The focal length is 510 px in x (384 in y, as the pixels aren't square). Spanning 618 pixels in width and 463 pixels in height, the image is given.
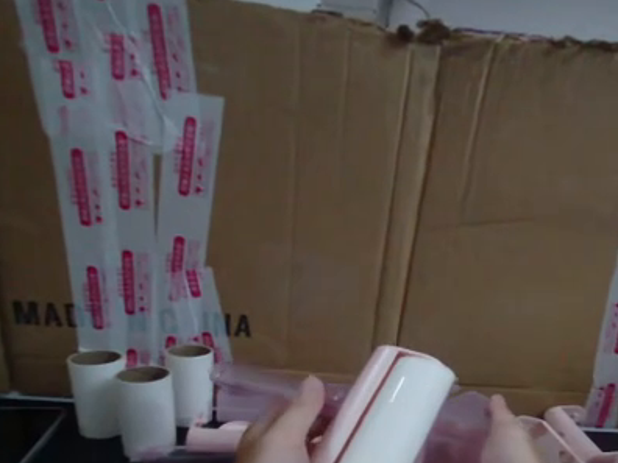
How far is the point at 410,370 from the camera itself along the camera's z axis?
0.304 metres

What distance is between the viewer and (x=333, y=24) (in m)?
0.482

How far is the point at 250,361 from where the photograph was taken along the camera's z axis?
539 mm

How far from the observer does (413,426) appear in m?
0.278

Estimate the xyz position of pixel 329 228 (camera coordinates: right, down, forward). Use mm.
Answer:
(21, -1, 508)

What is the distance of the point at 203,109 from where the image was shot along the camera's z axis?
50.2 centimetres

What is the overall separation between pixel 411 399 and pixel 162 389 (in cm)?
24.2

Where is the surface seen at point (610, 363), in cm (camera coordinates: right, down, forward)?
(33.8, 18.9, 50.0)

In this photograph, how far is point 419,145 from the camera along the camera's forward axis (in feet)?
1.617

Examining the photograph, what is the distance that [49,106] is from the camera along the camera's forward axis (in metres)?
0.515

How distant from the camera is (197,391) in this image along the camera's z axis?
1.569 ft

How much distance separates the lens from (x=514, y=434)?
0.267 meters

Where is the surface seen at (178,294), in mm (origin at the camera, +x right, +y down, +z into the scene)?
(-128, 86, 534)

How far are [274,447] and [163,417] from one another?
22.4cm
